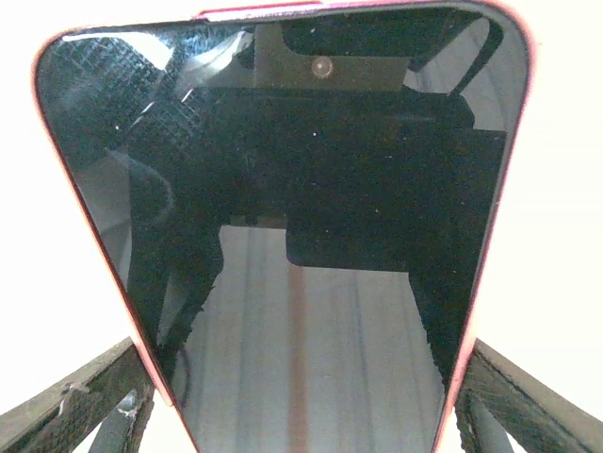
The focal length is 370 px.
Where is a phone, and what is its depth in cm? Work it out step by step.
Location: (285, 170)
Edges: (91, 226), (491, 226)
Size in the image = 491 - 91 = 400 px
Physical size: about 7.6 cm
Distance = focal length * physical size / size in the image = 370 * 7.6 / 400 = 7.0 cm
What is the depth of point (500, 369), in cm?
7.4
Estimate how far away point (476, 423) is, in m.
0.08
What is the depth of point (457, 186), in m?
0.07
